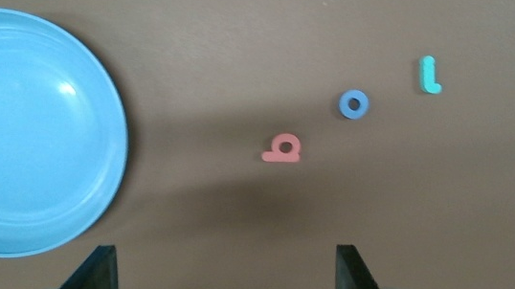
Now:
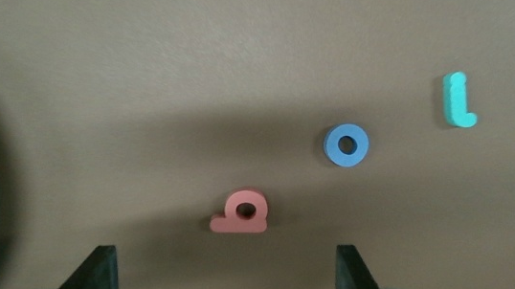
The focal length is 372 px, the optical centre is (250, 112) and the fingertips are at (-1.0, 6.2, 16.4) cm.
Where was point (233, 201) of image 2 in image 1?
[277, 141]
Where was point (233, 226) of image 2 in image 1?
[277, 157]
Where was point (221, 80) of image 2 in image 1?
[270, 60]
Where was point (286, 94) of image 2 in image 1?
[313, 69]
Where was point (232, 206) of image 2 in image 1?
[276, 143]
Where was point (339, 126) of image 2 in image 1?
[348, 91]
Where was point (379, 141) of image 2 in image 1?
[375, 102]
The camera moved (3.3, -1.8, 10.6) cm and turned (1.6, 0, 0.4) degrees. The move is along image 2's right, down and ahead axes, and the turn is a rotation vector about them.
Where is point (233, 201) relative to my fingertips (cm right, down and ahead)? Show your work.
In image 1: (277, 141)
Lens distortion: small
With the camera's turn undone = (277, 141) rotated by (-1.6, 0, -0.4) degrees = (277, 151)
Disparity in y = 151 - 201 = -50 px
Pixels from centre = 151 - 112 = 39 px
Depth = (focal length · move down - pixels from centre · move ahead) / disparity = (372 · (-1.8) - 39 · 10.6) / (-50) = (-669.6 - 413.4) / (-50) = -1083 / (-50) = 21.7 cm
Right of the camera = (x - centre x) · depth / focal length = (233 - 250) · 21.7 / 372 = -1.0 cm
Down from the camera = (y - centre y) · depth / focal length = (201 - 112) · 21.7 / 372 = 5.2 cm
From the fingertips = (right, down, depth) - fingertips = (-1.0, 5.2, 21.7) - (-1.0, 6.2, 16.4) = (0.0, -1.0, 5.3) cm
Between the fingers? no
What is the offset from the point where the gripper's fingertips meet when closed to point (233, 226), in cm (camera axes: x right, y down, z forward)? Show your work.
In image 1: (277, 157)
Lens distortion: small
With the camera's turn undone = (277, 157) rotated by (-1.6, 0, -0.4) degrees = (277, 167)
Disparity in y = 167 - 226 = -59 px
Pixels from centre = 167 - 112 = 55 px
Depth = (focal length · move down - pixels from centre · move ahead) / disparity = (372 · (-1.8) - 55 · 10.6) / (-59) = (-669.6 - 583) / (-59) = -1252.6 / (-59) = 21.2 cm
Right of the camera = (x - centre x) · depth / focal length = (233 - 250) · 21.2 / 372 = -1.0 cm
Down from the camera = (y - centre y) · depth / focal length = (226 - 112) · 21.2 / 372 = 6.5 cm
From the fingertips = (right, down, depth) - fingertips = (-1.0, 6.5, 21.2) - (-1.0, 6.2, 16.4) = (0.0, 0.3, 4.8) cm
Between the fingers? no
